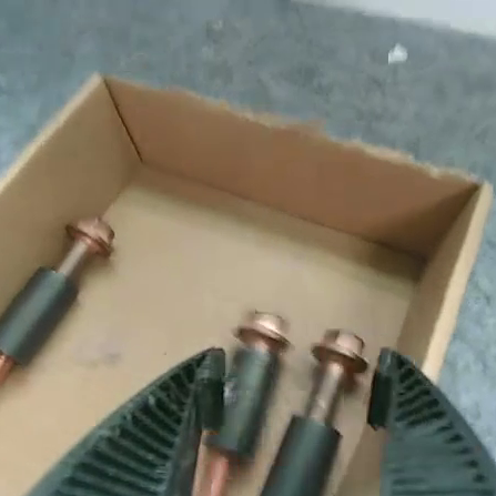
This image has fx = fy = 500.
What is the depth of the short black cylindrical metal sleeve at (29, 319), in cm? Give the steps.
Real size: about 3.3 cm
Opposite edges: (4, 353), (62, 276)
Apparent size = sqrt((62 - 4)^2 + (353 - 276)^2) = 96 px
Distance = focal length * real size / apparent size = 500 * 3.3 / 96 = 17.2 cm
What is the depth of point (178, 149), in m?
0.210
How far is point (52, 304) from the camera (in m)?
0.187
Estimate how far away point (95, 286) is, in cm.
20.4
